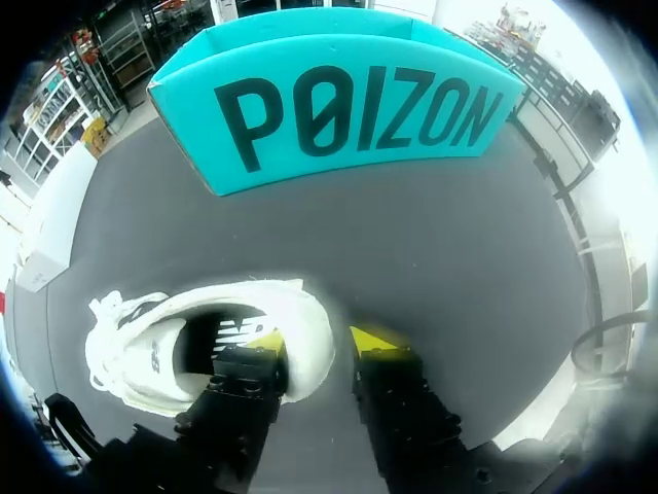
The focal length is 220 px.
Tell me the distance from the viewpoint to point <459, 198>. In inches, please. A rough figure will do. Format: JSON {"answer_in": 9}
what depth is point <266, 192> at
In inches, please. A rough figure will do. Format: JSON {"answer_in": 9}
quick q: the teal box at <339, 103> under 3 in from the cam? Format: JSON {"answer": false}
